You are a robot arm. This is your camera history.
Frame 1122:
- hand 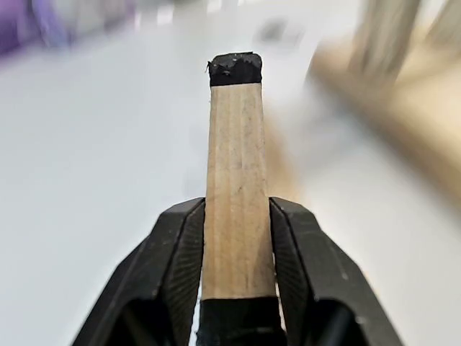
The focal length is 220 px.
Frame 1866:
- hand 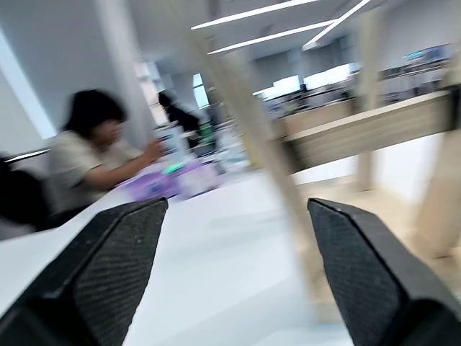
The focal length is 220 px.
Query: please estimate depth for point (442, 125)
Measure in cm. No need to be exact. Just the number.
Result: 13
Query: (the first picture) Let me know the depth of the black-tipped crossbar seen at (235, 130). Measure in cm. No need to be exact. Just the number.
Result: 11
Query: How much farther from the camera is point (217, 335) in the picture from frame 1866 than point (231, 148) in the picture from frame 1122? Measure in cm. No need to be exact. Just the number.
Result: 8
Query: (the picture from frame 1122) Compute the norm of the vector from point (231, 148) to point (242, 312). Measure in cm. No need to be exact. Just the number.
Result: 7
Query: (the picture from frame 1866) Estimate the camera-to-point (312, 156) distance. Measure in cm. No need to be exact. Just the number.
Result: 13
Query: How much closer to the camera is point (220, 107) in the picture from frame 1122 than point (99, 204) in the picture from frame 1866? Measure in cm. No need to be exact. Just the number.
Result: 56
